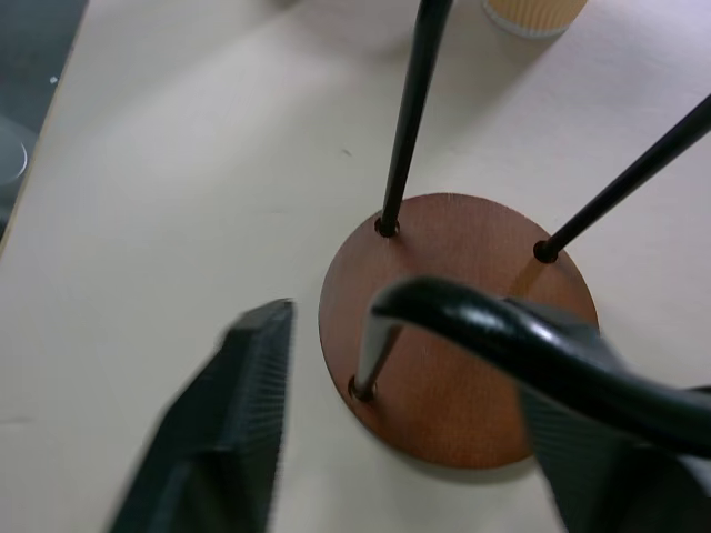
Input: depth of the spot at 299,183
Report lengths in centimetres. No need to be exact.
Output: 20 centimetres
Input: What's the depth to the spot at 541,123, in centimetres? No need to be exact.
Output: 21 centimetres
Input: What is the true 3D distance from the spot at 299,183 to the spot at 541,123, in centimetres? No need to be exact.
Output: 12 centimetres
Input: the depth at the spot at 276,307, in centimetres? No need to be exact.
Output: 10 centimetres
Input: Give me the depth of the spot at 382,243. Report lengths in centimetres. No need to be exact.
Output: 18 centimetres
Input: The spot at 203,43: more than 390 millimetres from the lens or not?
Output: no
